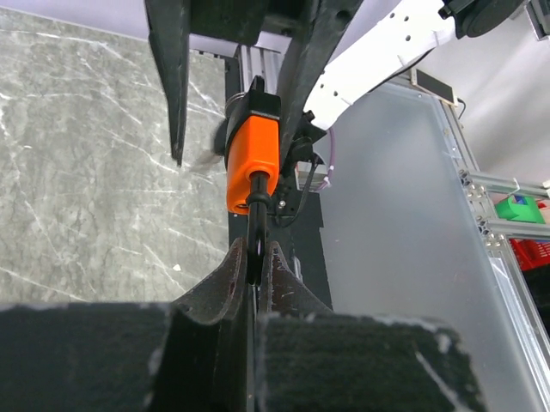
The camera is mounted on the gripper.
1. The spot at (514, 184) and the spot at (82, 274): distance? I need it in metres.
around 0.894 metres
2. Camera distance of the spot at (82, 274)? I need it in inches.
around 16.2 inches
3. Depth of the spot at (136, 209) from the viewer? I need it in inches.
around 18.5 inches
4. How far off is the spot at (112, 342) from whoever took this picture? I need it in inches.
around 1.3 inches
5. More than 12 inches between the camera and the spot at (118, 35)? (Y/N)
Y
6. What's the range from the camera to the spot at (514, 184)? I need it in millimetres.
around 782 millimetres
